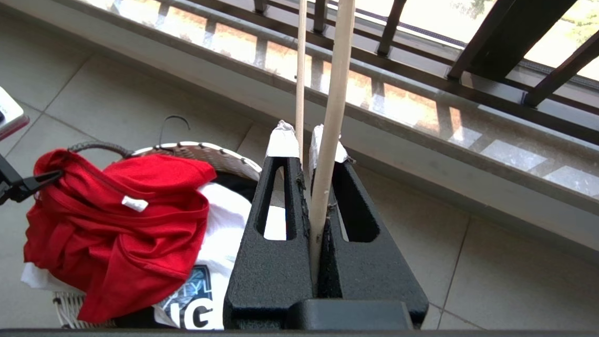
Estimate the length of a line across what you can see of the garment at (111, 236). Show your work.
Real size ≈ 22.3 cm
Endpoints: (28, 223), (198, 250)
Size in pixels = √((198 − 28)² + (250 − 223)²) = 172 px
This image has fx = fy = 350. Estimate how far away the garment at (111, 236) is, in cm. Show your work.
Depth = focal length × real size / size in pixels = 350 × 22.3 / 172 = 45.4 cm
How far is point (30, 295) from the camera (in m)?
0.801
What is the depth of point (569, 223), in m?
0.627
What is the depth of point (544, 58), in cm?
55.6
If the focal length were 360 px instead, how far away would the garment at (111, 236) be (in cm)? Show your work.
Depth = focal length × real size / size in pixels = 360 × 22.3 / 172 = 46.7 cm
